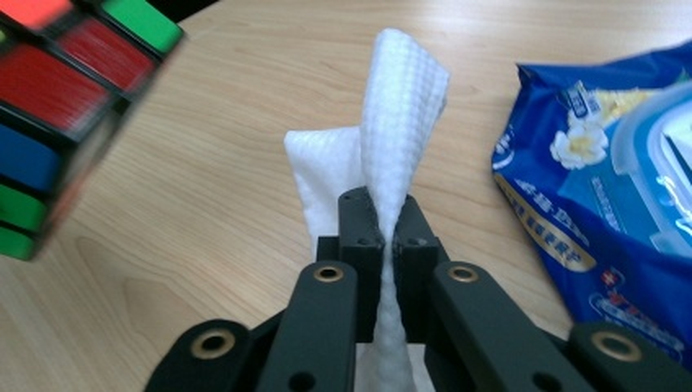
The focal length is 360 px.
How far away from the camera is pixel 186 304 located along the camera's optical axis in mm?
169

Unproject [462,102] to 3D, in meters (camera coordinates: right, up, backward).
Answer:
(0.079, 0.063, -0.237)

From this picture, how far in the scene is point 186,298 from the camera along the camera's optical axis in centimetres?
17.2

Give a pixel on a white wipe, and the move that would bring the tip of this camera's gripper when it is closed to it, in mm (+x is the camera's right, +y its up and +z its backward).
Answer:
[400,115], offset (7, 29, 13)

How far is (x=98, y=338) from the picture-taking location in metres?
0.165

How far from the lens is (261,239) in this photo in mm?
188

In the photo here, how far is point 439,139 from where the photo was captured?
21.6cm

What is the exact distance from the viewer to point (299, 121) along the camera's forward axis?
0.257 m

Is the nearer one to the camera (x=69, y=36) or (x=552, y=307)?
(x=69, y=36)

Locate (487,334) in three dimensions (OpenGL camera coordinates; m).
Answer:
(0.021, -0.021, -0.053)

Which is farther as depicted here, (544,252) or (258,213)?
(258,213)

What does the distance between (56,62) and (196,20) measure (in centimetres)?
45.8

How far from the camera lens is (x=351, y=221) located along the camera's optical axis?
0.086m

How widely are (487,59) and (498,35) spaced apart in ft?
0.135

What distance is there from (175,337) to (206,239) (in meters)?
0.054

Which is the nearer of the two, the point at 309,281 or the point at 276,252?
the point at 309,281

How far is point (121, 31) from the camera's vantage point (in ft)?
0.295

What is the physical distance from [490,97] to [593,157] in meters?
0.097
